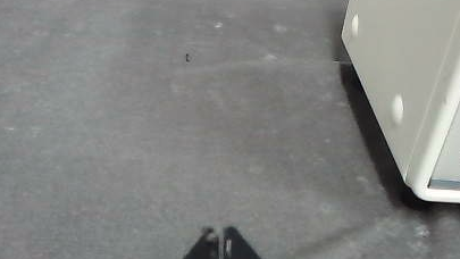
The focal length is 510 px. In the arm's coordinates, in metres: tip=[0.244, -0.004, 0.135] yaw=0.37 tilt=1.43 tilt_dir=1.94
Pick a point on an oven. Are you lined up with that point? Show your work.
Oven: at (452, 17)
Spot straight below the gripper: below the image
Offset right in the image ~ 0.104 m
Offset up in the image ~ 0.139 m
Image right, in the arm's axes = (cos(yaw), sin(yaw)) = (cos(0.37), sin(0.37)) = (0.932, 0.362)
Image up, in the arm's axes = (-sin(yaw), cos(yaw)) = (-0.362, 0.932)
Move = offset right * image right + offset up * image up = 0.104 * (0.932, 0.362) + 0.139 * (-0.362, 0.932) = (0.047, 0.167) m
Goal = tip + move = (0.244, -0.004) + (0.047, 0.167) = (0.291, 0.163) m
Distance to move = sqrt(0.047**2 + 0.167**2) = 0.173 m
Lined up (within 0.02 m)? 0.173 >= 0.02, so no
